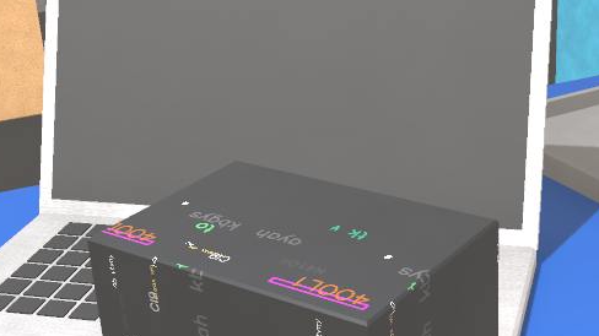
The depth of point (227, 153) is sixty-nine centimetres.
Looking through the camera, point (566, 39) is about two hundred seventy-one centimetres away.
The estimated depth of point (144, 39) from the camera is seventy-one centimetres.
